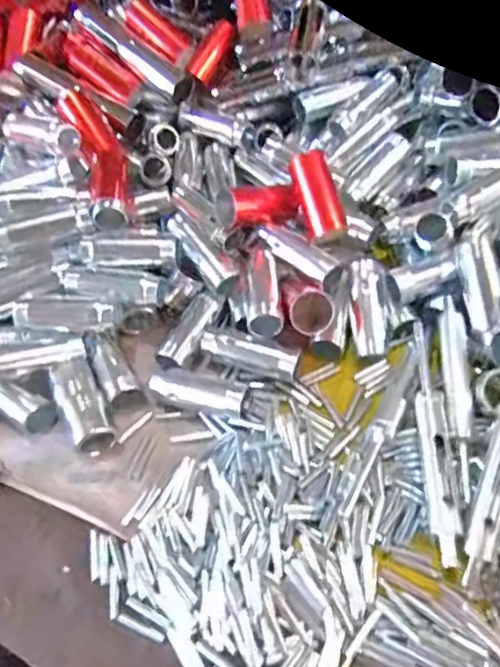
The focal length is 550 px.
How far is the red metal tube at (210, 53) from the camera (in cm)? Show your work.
Edge pixels: (233, 24), (196, 79)
Actual size ≈ 6.0 cm
Apparent size = √((233 - 196)² + (79 - 24)²) = 66 px
Distance = focal length · actual size / apparent size = 550 · 6.0 / 66 = 50.0 cm
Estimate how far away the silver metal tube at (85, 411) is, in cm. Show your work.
Edge pixels: (62, 362), (102, 452)
Actual size ≈ 6.6 cm
Apparent size = √((102 - 62)² + (452 - 362)²) = 98 px
Distance = focal length · actual size / apparent size = 550 · 6.6 / 98 = 37.0 cm
